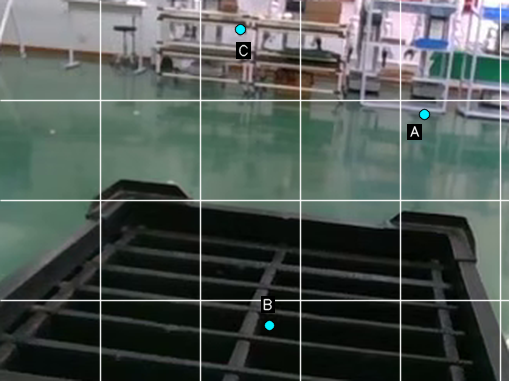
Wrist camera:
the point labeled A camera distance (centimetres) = 601
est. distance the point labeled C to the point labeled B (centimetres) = 588
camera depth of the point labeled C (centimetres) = 608
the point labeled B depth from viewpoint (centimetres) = 45
